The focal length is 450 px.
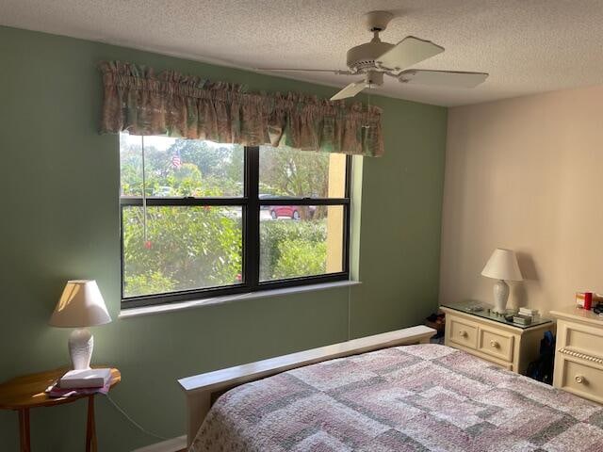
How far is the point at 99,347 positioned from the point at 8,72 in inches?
56.0

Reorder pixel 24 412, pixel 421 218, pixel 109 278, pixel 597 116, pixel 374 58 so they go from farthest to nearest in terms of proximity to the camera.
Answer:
pixel 421 218 > pixel 597 116 > pixel 109 278 > pixel 24 412 > pixel 374 58

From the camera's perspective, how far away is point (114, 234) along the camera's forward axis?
2408 millimetres

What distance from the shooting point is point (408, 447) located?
1.46m

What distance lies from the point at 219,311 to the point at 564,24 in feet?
7.56

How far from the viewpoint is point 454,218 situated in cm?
385

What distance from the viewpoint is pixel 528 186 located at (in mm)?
3332

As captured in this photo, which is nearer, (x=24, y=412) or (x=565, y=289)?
(x=24, y=412)

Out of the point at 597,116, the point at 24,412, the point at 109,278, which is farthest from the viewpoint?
the point at 597,116

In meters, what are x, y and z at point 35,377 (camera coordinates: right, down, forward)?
(-1.28, 0.73, 2.16)

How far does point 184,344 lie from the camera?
2.66 metres

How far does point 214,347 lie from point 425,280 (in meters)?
1.99

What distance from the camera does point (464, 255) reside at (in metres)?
3.78

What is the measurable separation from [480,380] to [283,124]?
1.86 m

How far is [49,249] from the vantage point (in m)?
2.22

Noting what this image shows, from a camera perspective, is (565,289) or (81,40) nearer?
(81,40)

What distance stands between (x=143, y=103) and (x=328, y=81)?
50.1 inches

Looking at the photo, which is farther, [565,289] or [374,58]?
[565,289]

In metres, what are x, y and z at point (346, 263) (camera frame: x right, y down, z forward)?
(0.35, 0.29, 3.50)

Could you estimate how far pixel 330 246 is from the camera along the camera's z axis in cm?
345

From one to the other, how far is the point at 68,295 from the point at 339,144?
1.93 meters

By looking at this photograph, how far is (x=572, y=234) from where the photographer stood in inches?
121

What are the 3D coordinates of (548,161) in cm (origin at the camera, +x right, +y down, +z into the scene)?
(177, -46, 320)
